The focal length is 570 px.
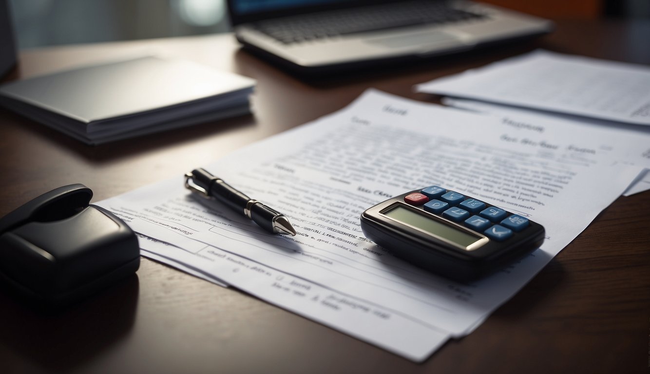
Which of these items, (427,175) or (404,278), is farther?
(427,175)

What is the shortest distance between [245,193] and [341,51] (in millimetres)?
468

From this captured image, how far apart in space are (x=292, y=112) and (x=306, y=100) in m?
0.05

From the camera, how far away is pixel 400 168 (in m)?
0.60

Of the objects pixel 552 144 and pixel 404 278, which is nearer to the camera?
pixel 404 278

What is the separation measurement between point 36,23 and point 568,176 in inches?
83.4

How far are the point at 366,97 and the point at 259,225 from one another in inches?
16.0

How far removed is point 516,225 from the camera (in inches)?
16.2

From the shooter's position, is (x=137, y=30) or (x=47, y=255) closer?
(x=47, y=255)

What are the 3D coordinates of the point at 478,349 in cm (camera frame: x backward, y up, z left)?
(-34, -10, -9)

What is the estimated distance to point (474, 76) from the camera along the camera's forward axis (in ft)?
2.98

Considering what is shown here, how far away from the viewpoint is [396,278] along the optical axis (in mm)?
404

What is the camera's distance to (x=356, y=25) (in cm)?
105

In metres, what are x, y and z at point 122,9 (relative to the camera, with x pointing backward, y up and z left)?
(-2.28, 0.72, 0.81)

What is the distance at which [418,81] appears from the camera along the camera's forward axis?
3.00 feet

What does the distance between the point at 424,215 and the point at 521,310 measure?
0.33 ft

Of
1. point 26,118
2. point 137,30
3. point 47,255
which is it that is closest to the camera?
point 47,255

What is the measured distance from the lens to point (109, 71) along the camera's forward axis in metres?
0.83

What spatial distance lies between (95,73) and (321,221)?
0.50 metres

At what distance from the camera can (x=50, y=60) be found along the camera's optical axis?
103 cm

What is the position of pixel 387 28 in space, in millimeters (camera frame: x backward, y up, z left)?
(-1047, 293, -114)

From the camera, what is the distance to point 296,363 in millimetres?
337

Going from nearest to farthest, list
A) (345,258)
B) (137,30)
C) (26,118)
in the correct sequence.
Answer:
(345,258) < (26,118) < (137,30)
